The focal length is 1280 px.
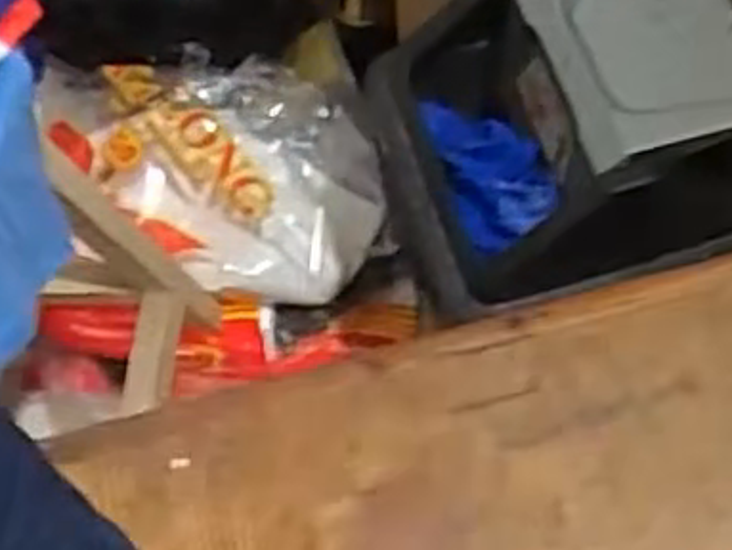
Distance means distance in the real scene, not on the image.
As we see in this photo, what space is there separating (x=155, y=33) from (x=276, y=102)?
15.7 centimetres

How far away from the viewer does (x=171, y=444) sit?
1.809 ft

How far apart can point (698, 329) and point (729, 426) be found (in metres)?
0.044

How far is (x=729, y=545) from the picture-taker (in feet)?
1.683

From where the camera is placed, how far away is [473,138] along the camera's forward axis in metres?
1.005

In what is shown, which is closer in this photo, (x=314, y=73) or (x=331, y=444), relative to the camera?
(x=331, y=444)

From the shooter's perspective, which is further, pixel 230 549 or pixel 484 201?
pixel 484 201

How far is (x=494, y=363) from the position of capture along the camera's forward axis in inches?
21.86

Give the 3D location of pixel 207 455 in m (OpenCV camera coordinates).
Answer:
(-0.065, 0.074, 0.546)

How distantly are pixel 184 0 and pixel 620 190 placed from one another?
2.567ft

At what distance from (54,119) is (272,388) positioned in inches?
38.28

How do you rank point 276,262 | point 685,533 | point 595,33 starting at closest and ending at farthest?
point 685,533
point 595,33
point 276,262

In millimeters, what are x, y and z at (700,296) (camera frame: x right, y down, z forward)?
(148, 10, 558)

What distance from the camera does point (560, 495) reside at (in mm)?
530

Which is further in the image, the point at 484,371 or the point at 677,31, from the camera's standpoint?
the point at 677,31

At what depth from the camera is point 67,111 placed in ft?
4.815

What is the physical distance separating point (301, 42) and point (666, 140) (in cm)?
73.0

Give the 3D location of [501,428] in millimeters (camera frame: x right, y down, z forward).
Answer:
(57, 65, 542)

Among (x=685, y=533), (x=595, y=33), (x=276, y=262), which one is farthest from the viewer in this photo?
(x=276, y=262)

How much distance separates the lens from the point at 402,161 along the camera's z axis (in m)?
1.065

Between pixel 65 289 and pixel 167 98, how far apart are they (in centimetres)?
23.6

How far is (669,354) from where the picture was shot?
0.546m

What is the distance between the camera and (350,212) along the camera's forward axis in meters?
1.410
